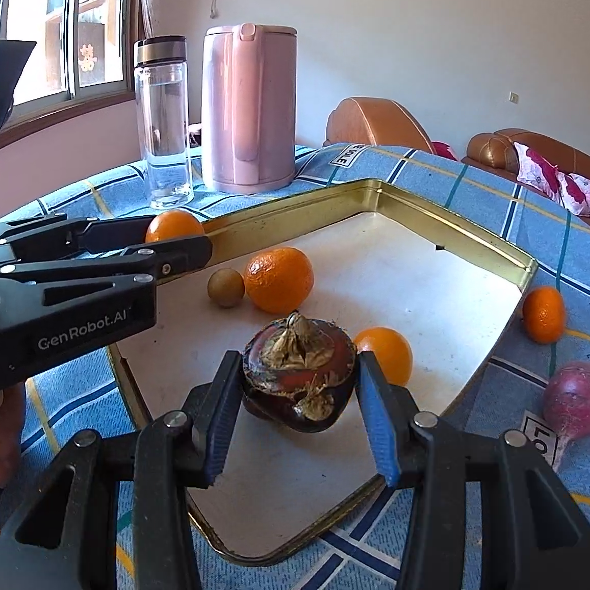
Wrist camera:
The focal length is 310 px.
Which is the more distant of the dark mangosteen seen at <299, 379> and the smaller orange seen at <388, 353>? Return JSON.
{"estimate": "smaller orange"}
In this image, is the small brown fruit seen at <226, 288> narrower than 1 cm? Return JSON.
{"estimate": false}
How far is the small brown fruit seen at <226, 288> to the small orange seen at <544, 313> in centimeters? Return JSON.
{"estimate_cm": 24.0}
